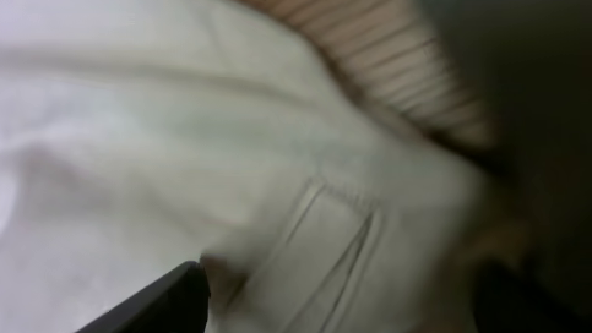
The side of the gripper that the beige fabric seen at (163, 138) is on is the left.
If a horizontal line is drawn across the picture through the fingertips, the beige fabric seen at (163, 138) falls above it.
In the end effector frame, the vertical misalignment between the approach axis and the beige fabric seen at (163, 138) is 19 millimetres up.
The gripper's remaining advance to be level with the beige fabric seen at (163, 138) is 43 millimetres.
